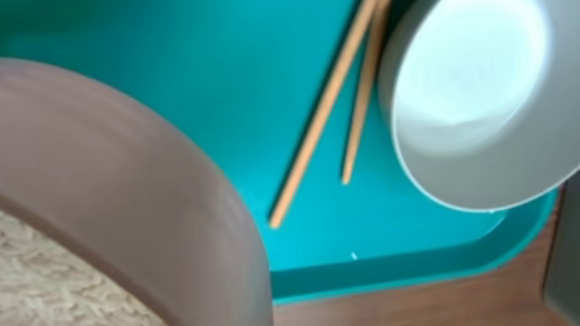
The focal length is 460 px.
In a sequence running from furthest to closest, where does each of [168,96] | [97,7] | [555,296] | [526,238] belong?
[555,296], [526,238], [168,96], [97,7]

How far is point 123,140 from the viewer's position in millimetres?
82

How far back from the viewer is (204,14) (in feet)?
0.71

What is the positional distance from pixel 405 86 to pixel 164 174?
0.610ft

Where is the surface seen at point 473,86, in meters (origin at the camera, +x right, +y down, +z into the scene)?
(0.098, -0.041, 0.255)

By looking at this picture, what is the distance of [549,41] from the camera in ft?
0.81

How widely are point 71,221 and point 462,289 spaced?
12.30 inches

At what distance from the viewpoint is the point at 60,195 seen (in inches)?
2.46

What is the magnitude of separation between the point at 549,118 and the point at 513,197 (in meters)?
0.05

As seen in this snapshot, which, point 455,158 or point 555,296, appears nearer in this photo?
point 455,158

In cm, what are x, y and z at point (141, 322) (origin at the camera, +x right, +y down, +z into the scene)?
(-4.2, 4.5, 12.7)

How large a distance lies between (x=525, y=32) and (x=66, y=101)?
0.772ft

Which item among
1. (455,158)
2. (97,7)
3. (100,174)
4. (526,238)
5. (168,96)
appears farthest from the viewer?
(526,238)

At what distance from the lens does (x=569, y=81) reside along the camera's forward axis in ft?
0.80

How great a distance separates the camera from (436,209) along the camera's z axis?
0.950ft

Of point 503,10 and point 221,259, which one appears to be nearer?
point 221,259

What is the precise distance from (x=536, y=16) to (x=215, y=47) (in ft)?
0.53

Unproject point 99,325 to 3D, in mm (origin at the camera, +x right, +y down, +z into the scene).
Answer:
(-56, 48, 130)

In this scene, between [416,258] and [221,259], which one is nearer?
[221,259]

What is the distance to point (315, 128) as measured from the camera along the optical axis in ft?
0.80

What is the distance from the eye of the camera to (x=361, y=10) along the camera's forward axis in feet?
0.74

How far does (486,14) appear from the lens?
23.7 centimetres

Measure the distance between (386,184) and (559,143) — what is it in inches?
3.57
